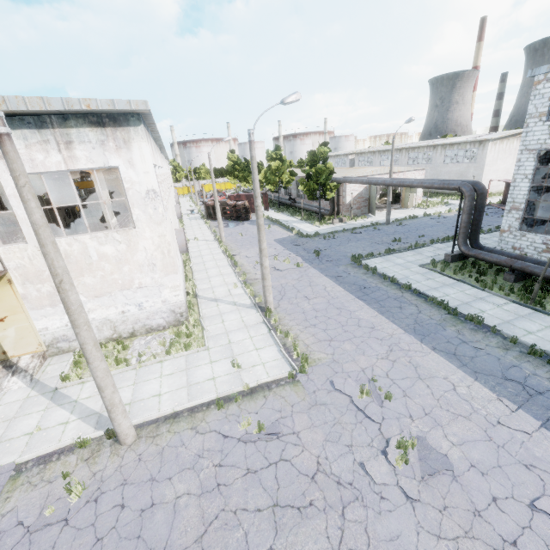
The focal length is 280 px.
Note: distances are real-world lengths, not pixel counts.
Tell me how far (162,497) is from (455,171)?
5399cm

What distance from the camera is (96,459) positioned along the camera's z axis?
26.5 ft

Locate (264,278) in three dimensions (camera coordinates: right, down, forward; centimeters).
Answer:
(-56, 20, 1443)

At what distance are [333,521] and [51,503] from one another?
7.14 meters

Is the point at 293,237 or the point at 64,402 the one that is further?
the point at 293,237

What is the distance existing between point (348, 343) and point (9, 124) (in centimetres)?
1545

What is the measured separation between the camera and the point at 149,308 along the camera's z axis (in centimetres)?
1377

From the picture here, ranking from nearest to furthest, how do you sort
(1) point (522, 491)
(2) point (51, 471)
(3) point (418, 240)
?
(1) point (522, 491) → (2) point (51, 471) → (3) point (418, 240)

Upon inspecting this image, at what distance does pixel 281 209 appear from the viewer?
45.6 meters

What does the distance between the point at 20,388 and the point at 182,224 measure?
1222 inches

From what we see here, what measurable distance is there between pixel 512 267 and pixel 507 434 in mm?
11632

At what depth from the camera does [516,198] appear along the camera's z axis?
18.7 metres

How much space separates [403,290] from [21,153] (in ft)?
61.6

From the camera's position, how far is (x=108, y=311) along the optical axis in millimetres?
13180

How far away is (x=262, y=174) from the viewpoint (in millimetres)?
49844

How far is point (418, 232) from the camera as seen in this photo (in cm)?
2708

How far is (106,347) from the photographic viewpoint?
1327 cm

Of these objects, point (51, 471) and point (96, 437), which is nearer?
point (51, 471)

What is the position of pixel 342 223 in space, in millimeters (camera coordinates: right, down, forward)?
(8164, -6188, 33281)

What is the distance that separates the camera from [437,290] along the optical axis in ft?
52.0

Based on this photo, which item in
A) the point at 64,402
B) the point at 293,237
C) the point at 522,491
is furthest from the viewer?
the point at 293,237

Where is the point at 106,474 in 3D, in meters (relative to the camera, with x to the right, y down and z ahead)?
(-4.69, 5.55, 7.64)

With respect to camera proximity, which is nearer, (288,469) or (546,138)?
(288,469)
